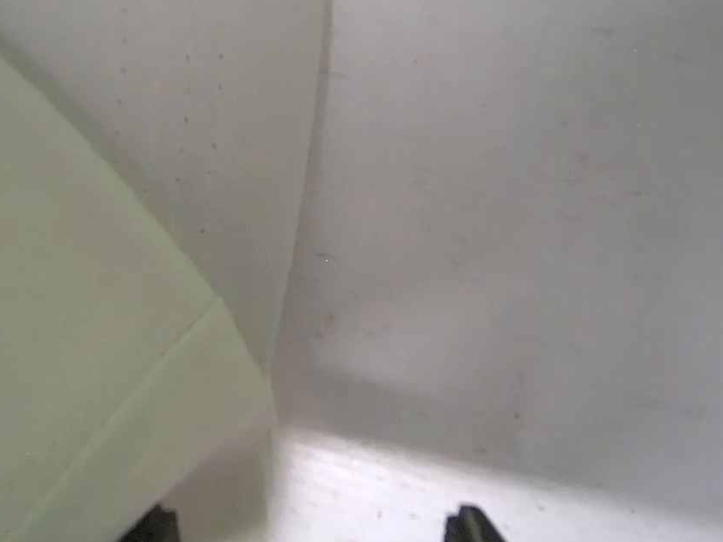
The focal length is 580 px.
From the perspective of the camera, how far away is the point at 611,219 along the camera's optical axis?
10.6 cm

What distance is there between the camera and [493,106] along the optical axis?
100 mm

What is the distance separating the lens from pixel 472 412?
0.12m

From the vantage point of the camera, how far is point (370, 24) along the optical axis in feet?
0.32

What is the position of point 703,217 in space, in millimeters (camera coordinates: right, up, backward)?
(57, 9, -105)

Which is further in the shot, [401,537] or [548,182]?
[401,537]

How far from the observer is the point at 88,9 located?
96 millimetres

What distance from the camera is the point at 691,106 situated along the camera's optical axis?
9.9 cm

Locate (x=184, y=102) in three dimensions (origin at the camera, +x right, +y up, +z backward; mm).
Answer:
(-33, 29, -101)

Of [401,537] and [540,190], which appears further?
[401,537]

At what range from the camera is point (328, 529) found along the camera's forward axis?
0.425 feet

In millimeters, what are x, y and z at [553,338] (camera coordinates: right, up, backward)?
(35, -11, -114)

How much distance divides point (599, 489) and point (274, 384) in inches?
2.59

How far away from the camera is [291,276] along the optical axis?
112 mm

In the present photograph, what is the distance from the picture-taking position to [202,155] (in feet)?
0.34

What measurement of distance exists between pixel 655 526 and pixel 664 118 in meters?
0.07

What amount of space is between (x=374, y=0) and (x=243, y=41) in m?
0.02

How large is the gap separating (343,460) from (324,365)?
0.066 feet

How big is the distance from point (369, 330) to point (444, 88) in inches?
1.77

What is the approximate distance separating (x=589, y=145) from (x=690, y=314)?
3.4 centimetres
